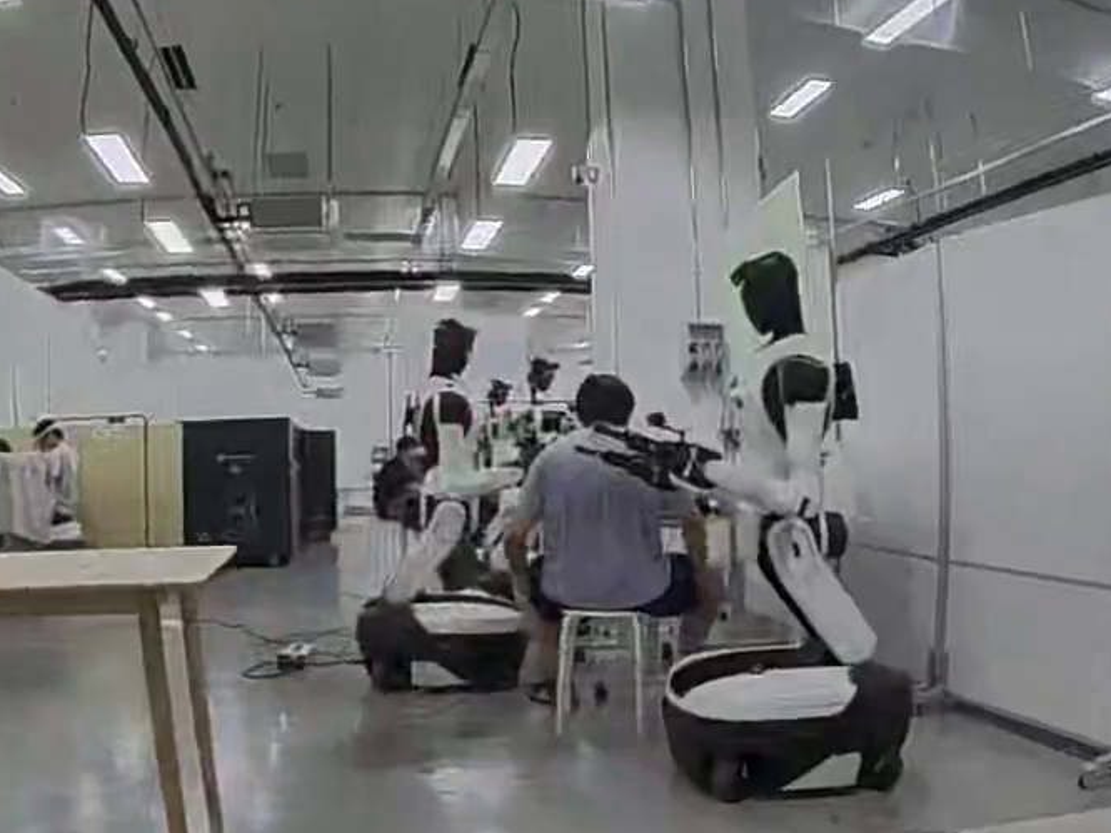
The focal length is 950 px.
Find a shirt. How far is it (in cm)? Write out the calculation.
Location: (601, 523)
Edges: (598, 454), (598, 608)
Size in the image = 608 - 454 = 154 px
Actual size ≈ 51.0 cm
Depth = focal length * actual size / size in the image = 950 * 51.0 / 154 = 314.6 cm
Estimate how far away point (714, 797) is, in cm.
255.3
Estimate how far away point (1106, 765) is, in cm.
235.6
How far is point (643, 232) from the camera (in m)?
5.869
